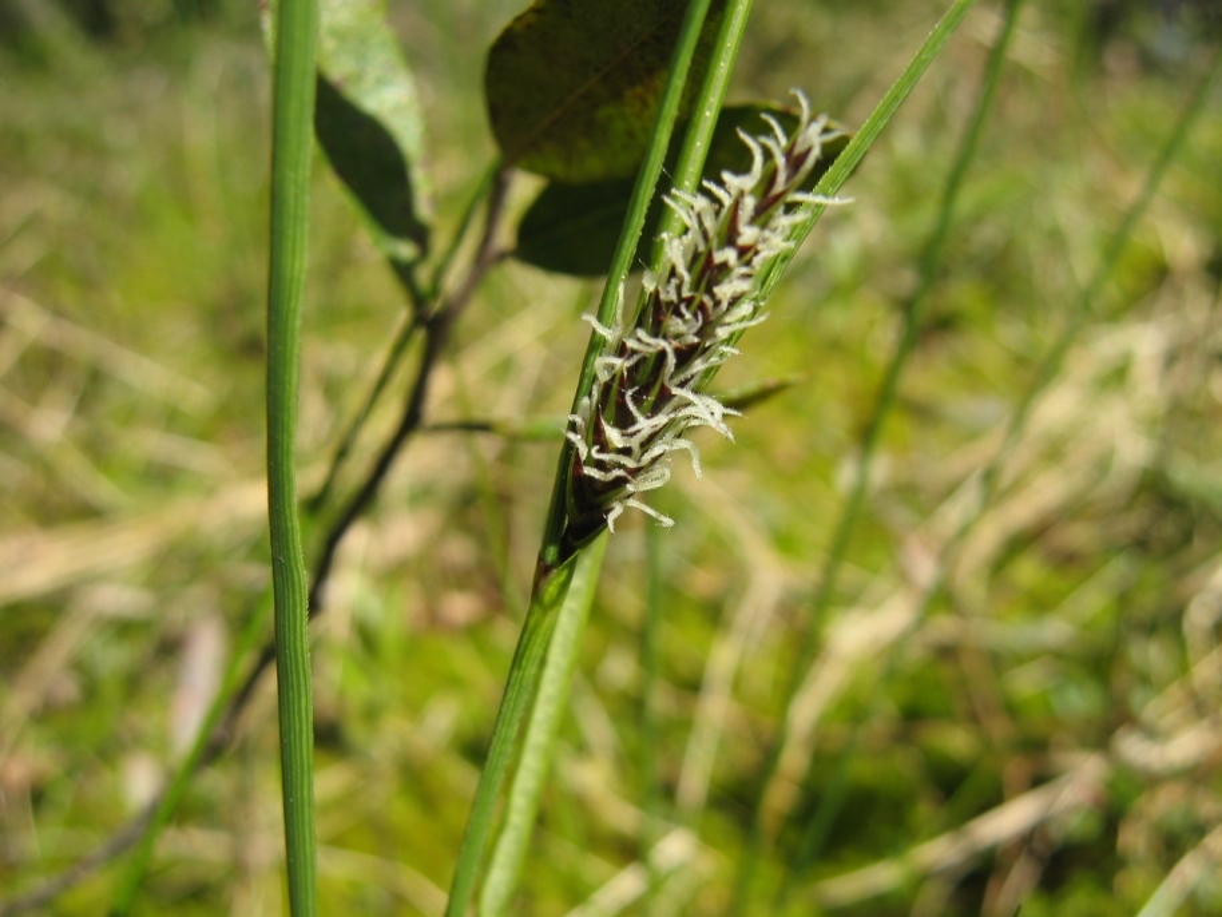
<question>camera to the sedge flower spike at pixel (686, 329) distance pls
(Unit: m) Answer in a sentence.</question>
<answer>The z-distance from the camera to the sedge flower spike at pixel (686, 329) is 0.048 meters.</answer>
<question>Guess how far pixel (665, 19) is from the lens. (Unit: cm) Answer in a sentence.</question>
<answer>In this image, the depth of pixel (665, 19) is roughly 6.1 centimeters.</answer>
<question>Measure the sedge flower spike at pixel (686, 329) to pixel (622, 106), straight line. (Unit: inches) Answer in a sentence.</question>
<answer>As the crow flies, the sedge flower spike at pixel (686, 329) to pixel (622, 106) is 0.9 inches.</answer>
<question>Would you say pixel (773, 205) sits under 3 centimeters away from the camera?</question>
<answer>no</answer>
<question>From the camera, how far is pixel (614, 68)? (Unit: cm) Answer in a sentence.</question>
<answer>Seen from the camera, pixel (614, 68) lies at a depth of 6.5 centimeters.</answer>
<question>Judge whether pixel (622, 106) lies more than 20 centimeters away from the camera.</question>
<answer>no</answer>
